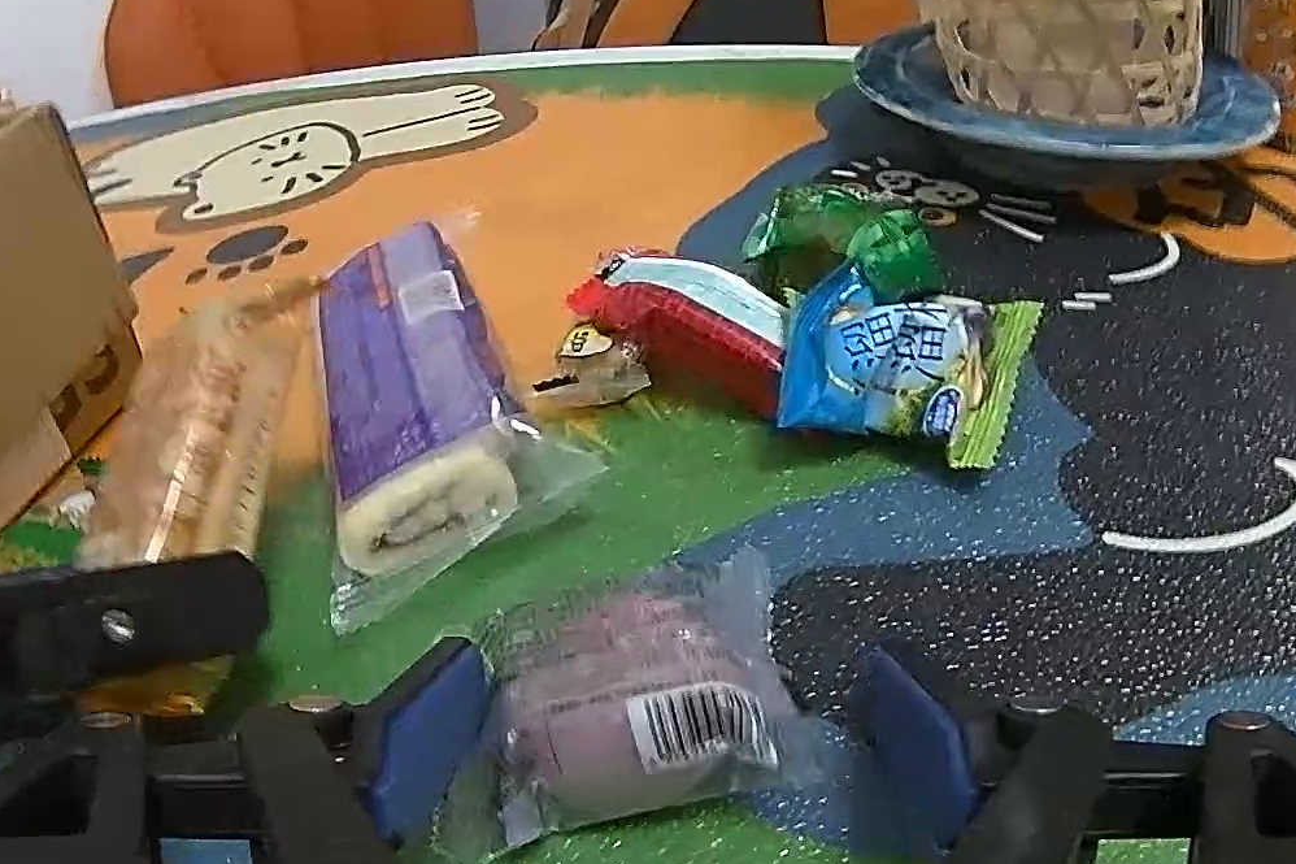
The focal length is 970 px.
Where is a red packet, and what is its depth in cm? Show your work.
Position in the image: (708, 337)
Edge pixels: (666, 366), (716, 266)
Size in the image = sqrt((716 - 666)^2 + (366 - 266)^2) = 112 px
Real size: about 2.7 cm
Depth = focal length * real size / size in the image = 970 * 2.7 / 112 = 23.4 cm
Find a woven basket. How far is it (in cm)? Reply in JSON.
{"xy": [1065, 25], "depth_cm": 27.3}
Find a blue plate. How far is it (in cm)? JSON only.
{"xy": [1240, 116], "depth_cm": 28.6}
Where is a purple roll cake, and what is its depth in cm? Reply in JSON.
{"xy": [416, 402], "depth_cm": 21.1}
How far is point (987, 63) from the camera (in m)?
0.30
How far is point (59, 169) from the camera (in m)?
0.24
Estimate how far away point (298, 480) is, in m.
0.24
